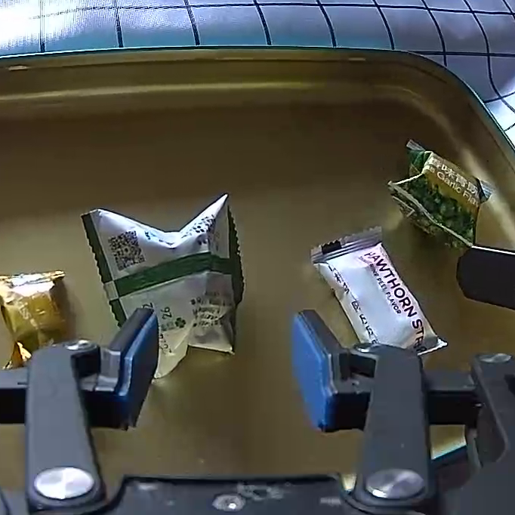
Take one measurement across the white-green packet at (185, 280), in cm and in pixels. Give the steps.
True size ≈ 5.3 cm
Edge pixels: (107, 297), (240, 269)
Size in pixels = √((240 − 107)² + (297 − 269)²) = 136 px
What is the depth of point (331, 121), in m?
0.30
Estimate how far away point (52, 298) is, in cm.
20.0
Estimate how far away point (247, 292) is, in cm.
23.4
